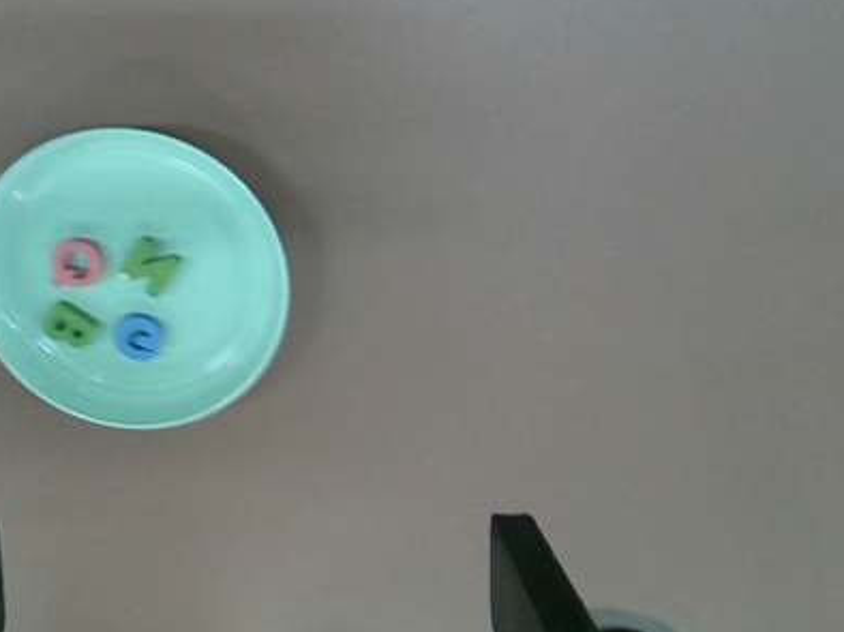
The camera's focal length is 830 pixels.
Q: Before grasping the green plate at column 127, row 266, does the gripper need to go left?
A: yes
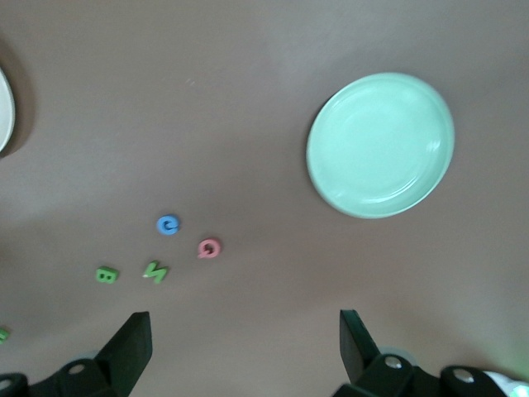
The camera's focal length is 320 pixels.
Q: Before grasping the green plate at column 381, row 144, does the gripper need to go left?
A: no
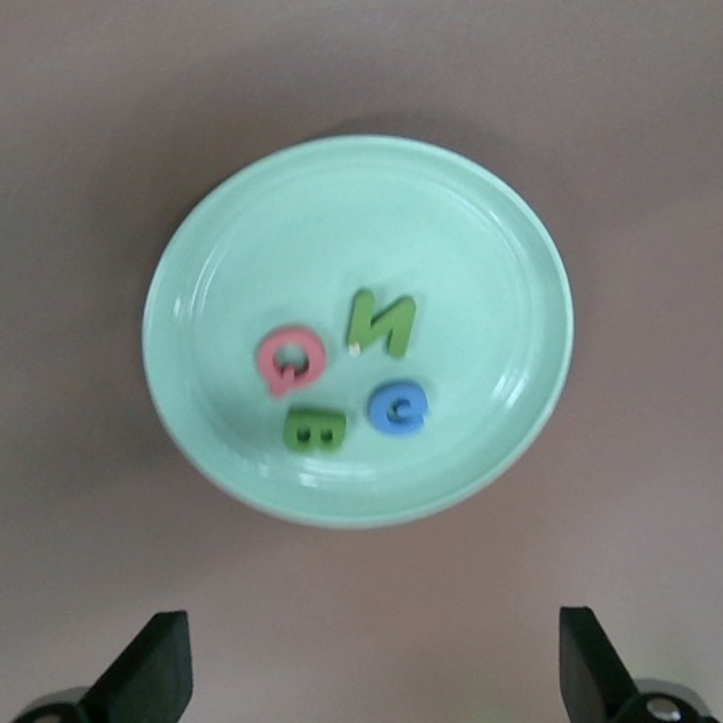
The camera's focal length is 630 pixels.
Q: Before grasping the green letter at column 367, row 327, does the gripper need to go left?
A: yes
